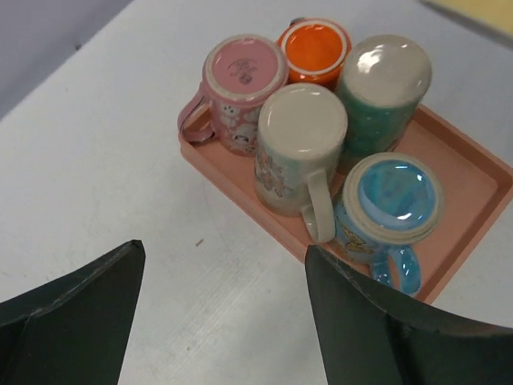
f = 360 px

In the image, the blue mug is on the right.
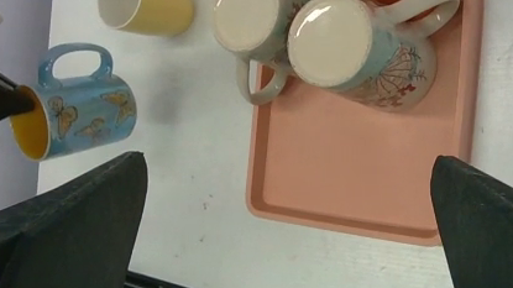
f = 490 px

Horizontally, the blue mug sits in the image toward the left.
